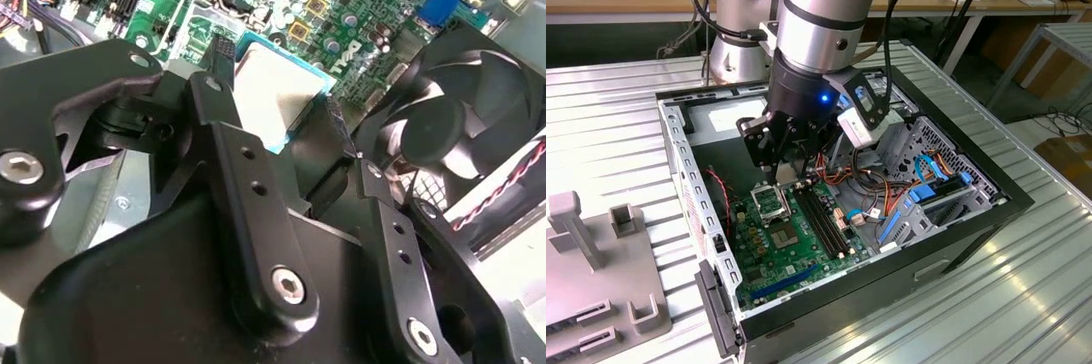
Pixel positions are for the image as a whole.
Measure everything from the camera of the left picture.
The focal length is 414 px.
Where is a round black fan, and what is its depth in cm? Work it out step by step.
Location: (452, 128)
Opposite edges: (414, 169), (508, 54)
Size in pixels = sqrt((508 - 414)**2 + (169 - 54)**2) = 149 px
Actual size ~ 6.5 cm
Distance from the camera = focal length * actual size / size in pixels = 414 * 6.5 / 149 = 18.1 cm
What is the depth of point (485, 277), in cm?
10.9
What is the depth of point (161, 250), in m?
0.068
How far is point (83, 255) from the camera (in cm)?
6.3
